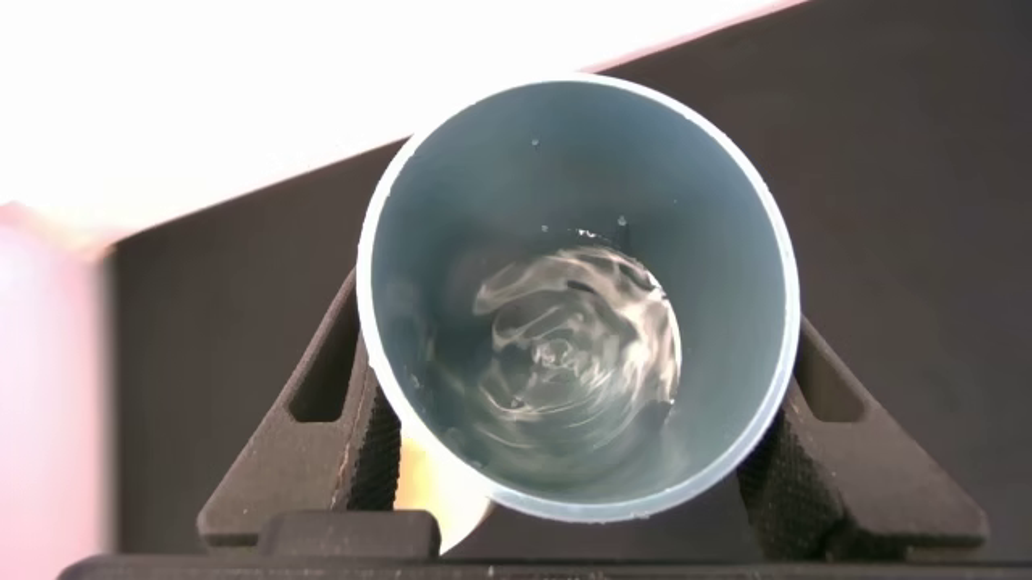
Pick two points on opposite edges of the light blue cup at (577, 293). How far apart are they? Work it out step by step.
True size: about 7.1 cm
Endpoints: (480, 99), (681, 501)
Size in the image = sqrt((681 - 480)^2 + (501 - 99)^2) = 449 px
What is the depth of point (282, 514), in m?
0.065
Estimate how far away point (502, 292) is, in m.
0.134
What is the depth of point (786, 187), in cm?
39.0
